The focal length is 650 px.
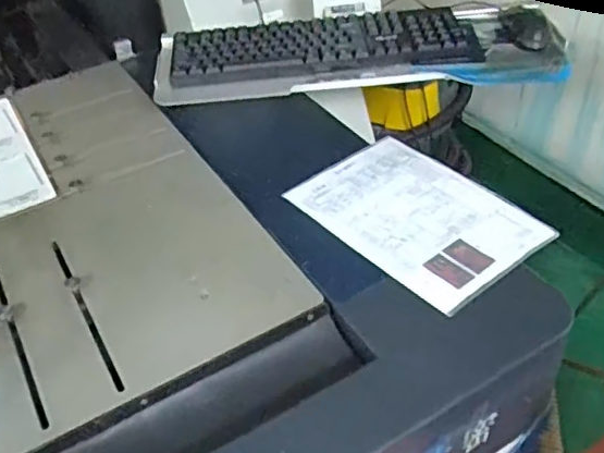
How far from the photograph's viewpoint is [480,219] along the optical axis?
83.8 cm

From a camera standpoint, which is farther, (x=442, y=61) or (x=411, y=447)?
(x=442, y=61)

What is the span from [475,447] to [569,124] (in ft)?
4.11

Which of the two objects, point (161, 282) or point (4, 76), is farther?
point (4, 76)

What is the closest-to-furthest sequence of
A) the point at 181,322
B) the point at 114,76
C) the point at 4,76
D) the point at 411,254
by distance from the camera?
the point at 181,322 < the point at 411,254 < the point at 114,76 < the point at 4,76

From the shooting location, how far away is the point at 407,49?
911mm

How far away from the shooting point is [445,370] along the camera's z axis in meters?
0.67

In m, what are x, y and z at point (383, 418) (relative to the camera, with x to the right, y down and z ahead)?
(0.081, 0.190, 0.639)

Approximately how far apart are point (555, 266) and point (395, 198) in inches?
46.89

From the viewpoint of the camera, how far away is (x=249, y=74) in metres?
0.91

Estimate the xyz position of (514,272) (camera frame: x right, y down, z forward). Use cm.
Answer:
(25.0, 5.4, 75.9)

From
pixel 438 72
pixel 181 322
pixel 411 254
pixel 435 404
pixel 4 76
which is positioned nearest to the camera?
pixel 435 404

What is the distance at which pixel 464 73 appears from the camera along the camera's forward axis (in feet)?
2.98

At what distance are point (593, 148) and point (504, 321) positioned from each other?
46.83 inches

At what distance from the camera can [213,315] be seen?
0.73 metres

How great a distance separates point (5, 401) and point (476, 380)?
0.48 meters

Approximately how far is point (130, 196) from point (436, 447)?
513 mm

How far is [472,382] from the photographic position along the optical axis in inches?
25.68

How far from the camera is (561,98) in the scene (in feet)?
5.67

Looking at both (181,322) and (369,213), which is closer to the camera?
(181,322)

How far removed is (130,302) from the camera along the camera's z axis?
2.474 ft

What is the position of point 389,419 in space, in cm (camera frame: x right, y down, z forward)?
(8.6, 19.0, 63.7)

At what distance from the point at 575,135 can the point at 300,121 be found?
95.3 centimetres
